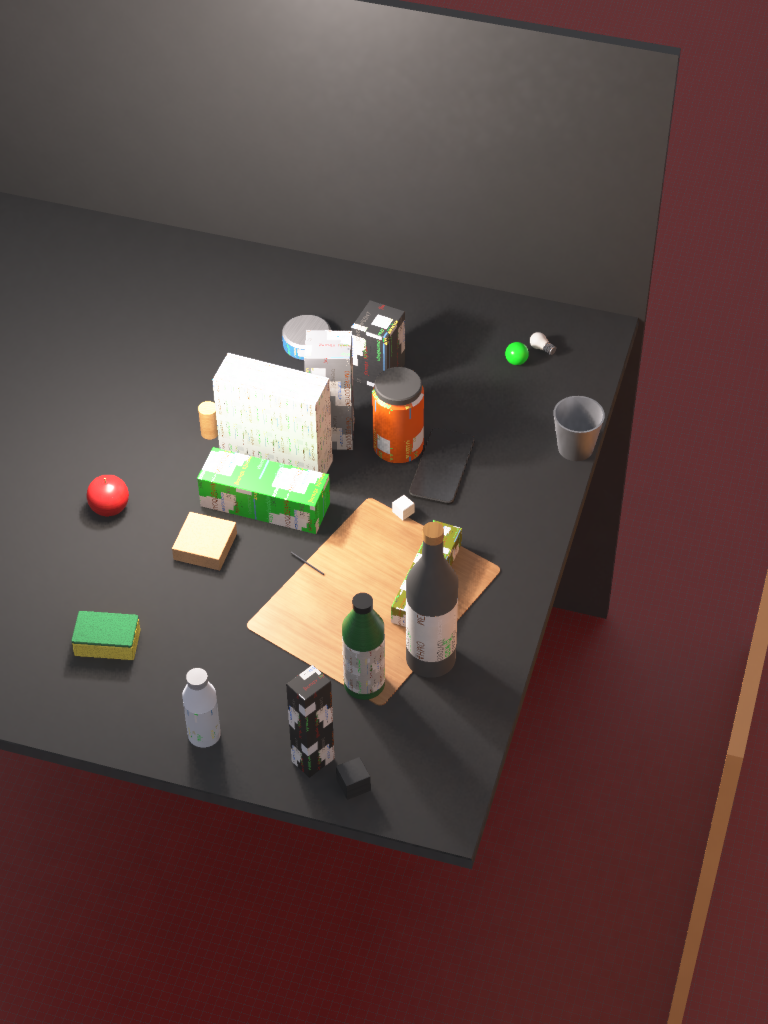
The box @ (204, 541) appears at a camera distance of 3.2 metres.
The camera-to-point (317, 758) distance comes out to 2.9 metres.
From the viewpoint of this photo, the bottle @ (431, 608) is 2.9 metres away.
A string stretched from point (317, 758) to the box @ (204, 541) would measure 0.5 metres.
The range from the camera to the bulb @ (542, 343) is 3.5 metres.
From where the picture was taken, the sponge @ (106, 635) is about 3.0 metres away.
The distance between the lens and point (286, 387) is 3.1 metres.
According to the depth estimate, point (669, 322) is 4.8 metres from the camera.
